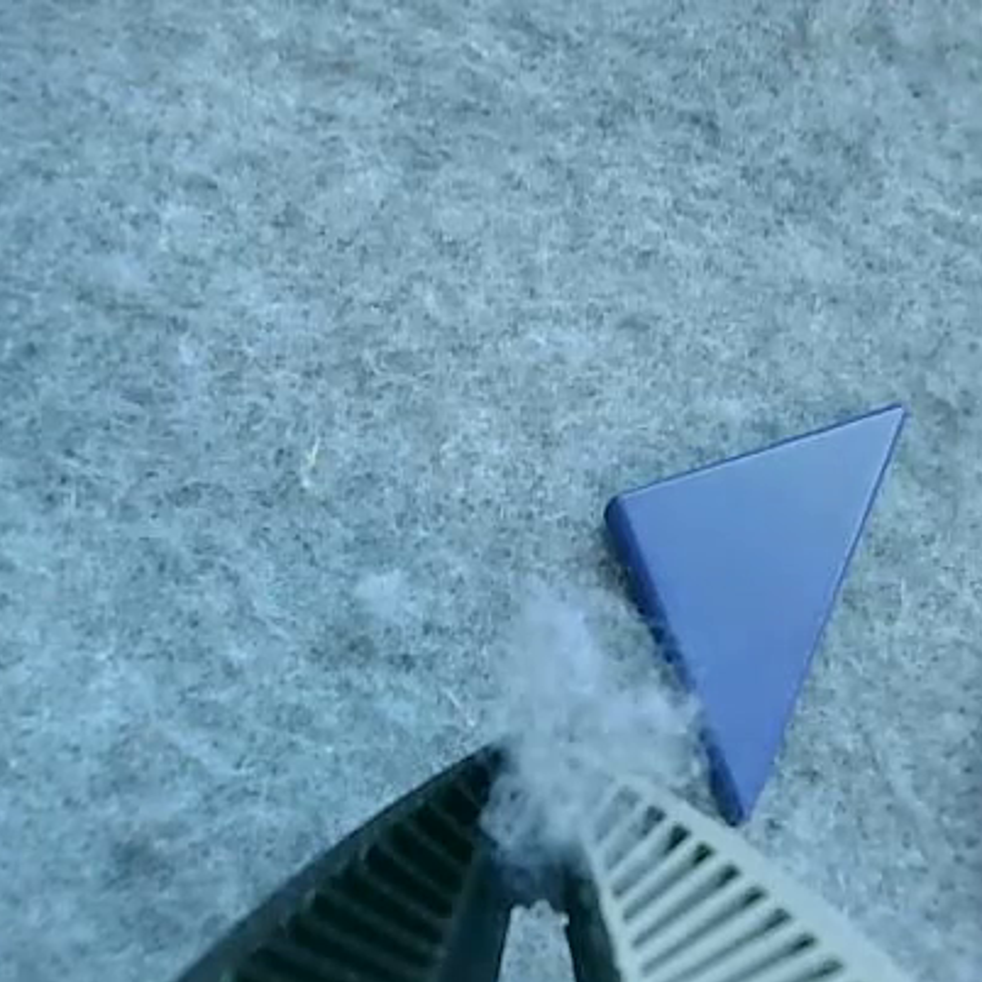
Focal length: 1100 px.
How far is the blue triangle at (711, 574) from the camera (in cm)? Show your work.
Physical size: about 3.1 cm
Opposite edges: (609, 536), (828, 618)
Size in the image = sqrt((828 - 609)^2 + (618 - 536)^2) = 234 px
Distance = focal length * physical size / size in the image = 1100 * 3.1 / 234 = 14.6 cm
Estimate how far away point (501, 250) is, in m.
0.160
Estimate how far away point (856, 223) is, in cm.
17.0
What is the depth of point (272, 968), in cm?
8.8
